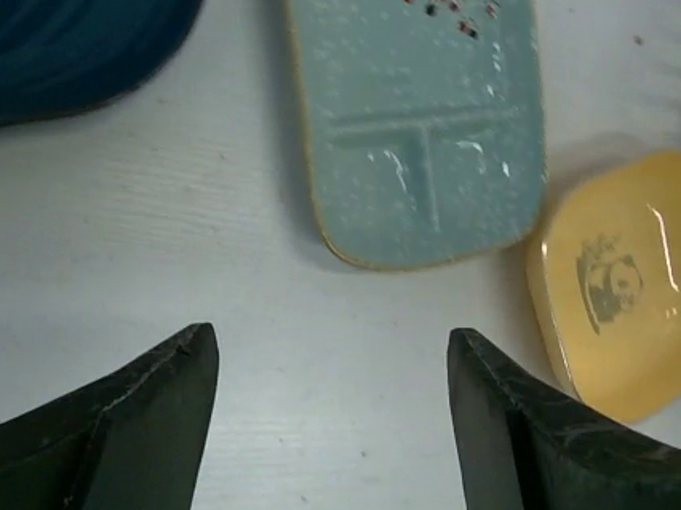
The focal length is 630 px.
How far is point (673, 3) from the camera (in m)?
0.400
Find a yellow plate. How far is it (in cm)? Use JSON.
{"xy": [632, 272], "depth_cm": 39.1}
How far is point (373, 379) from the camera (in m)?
0.325
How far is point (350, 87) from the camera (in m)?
0.305
